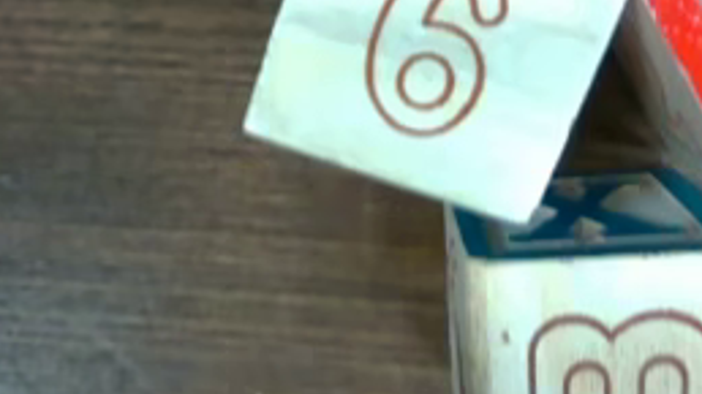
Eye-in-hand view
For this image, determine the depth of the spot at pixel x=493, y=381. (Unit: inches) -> 4 in
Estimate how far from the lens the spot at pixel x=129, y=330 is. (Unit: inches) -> 5 in
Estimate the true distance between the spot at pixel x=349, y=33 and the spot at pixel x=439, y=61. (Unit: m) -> 0.01 m
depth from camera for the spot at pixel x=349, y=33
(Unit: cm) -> 8 cm
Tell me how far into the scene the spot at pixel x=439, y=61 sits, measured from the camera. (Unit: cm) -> 8 cm
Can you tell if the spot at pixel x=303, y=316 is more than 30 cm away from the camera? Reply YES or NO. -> NO
